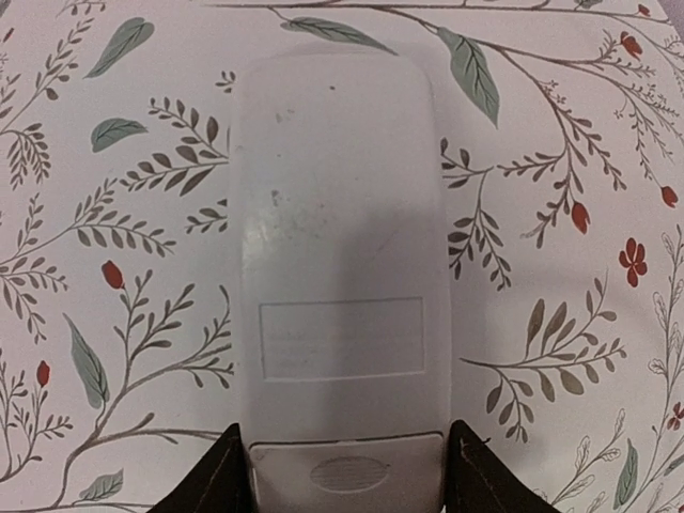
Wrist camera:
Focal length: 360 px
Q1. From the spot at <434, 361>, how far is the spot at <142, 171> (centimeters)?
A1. about 10.1 centimeters

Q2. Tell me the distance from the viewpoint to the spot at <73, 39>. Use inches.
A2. about 4.1 inches

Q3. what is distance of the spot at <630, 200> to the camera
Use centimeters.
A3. about 10.8 centimeters

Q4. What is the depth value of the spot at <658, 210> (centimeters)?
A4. about 10.8 centimeters

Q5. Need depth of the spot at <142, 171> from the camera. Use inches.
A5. about 4.0 inches

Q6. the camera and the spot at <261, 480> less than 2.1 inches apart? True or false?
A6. false

